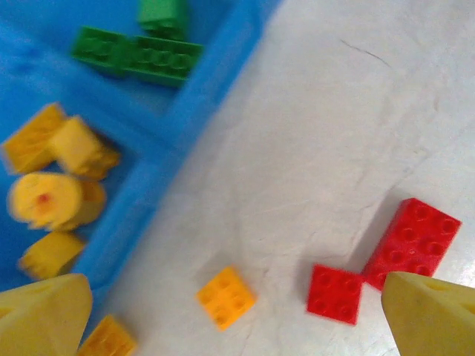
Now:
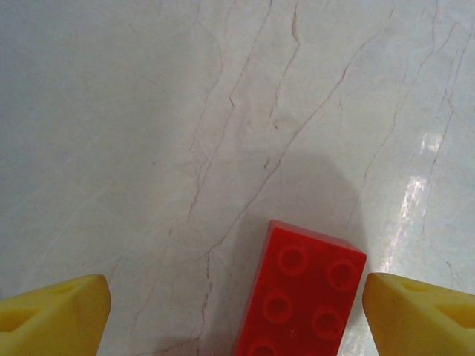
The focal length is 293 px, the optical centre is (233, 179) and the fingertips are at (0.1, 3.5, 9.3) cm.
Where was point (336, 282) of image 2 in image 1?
[444, 229]
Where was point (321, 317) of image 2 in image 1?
[432, 244]
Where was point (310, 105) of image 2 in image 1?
[438, 145]
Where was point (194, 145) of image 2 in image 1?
[366, 151]
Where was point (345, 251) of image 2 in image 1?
[451, 216]
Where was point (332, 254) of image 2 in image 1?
[443, 215]
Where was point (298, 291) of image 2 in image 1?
[421, 229]
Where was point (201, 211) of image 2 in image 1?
[362, 186]
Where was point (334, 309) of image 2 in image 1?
[440, 242]
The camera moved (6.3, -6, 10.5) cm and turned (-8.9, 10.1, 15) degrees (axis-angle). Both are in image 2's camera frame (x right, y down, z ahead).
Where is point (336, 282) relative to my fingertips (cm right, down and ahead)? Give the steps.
Same point in image 1: (444, 229)
Lens distortion: small
Without the rotation = (444, 229) rotated by (8.9, -10.1, -15) degrees = (373, 137)
Parallax in y = 137 - 282 = -145 px
Pixels from centre = 137 - 179 = -42 px
Depth = (focal length × move down - pixels from centre × move ahead) / parallax = (293 × (-6) - (-42) × 10.5) / (-145) = (-1758 - (-441)) / (-145) = -1317 / (-145) = 9.1 cm
Right of the camera = (x - centre x) × depth / focal length = (336 - 233) × 9.1 / 293 = 3.2 cm
Down from the camera = (y - centre y) × depth / focal length = (282 - 179) × 9.1 / 293 = 3.2 cm
From the fingertips = (right, down, depth) - fingertips = (3.2, 3.2, 9.1) - (0.1, 3.5, 9.3) = (3.1, -0.3, -0.2) cm
If I closed now, would that point be between the fingertips? maybe
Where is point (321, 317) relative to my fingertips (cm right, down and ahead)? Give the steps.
Same point in image 1: (432, 244)
Lens distortion: small
Without the rotation = (432, 244) rotated by (8.9, -10.1, -15) degrees = (366, 152)
Parallax in y = 152 - 317 = -165 px
Pixels from centre = 152 - 179 = -27 px
Depth = (focal length × move down - pixels from centre × move ahead) / parallax = (293 × (-6) - (-27) × 10.5) / (-165) = (-1758 - (-283.5)) / (-165) = -1474.5 / (-165) = 8.9 cm
Right of the camera = (x - centre x) × depth / focal length = (321 - 233) × 8.9 / 293 = 2.7 cm
Down from the camera = (y - centre y) × depth / focal length = (317 - 179) × 8.9 / 293 = 4.2 cm
From the fingertips = (right, down, depth) - fingertips = (2.7, 4.2, 8.9) - (0.1, 3.5, 9.3) = (2.6, 0.7, -0.4) cm
If I closed now, would that point be between the fingertips? maybe
